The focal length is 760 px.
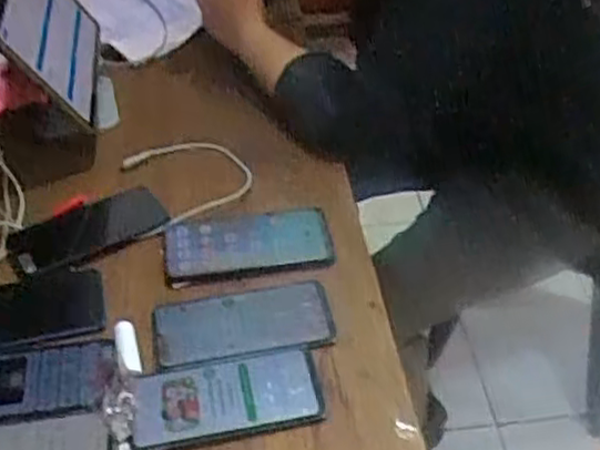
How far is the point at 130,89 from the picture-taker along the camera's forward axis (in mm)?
1111

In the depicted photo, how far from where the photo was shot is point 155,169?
0.921 metres

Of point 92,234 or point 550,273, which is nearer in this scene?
point 92,234

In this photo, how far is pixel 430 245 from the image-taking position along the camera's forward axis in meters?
1.150

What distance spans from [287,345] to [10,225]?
0.335 m

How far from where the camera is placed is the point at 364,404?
654 millimetres

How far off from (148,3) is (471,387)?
86.9 centimetres

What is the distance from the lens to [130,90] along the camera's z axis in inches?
43.85

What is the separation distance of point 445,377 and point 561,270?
0.277 metres

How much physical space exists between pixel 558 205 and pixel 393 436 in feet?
2.317

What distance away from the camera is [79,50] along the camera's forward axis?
92.7cm

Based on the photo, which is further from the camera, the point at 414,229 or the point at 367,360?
the point at 414,229

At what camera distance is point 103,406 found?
0.635m

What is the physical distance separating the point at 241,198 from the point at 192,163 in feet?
0.359

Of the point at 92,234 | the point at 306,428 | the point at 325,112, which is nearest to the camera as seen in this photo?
the point at 306,428

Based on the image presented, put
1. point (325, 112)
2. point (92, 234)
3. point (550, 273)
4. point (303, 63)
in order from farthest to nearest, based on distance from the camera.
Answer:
1. point (550, 273)
2. point (325, 112)
3. point (303, 63)
4. point (92, 234)

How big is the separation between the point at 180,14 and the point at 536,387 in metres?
0.913

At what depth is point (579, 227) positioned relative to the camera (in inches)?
50.10

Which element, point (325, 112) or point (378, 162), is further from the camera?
point (378, 162)

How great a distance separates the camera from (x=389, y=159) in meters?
1.269

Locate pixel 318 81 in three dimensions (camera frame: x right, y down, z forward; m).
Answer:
(0.025, -0.189, 1.002)

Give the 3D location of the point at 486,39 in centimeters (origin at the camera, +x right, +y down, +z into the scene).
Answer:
(22.0, -22.0, 90.7)

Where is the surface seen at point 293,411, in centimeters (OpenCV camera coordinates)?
(-0.6, 15.8, 64.3)
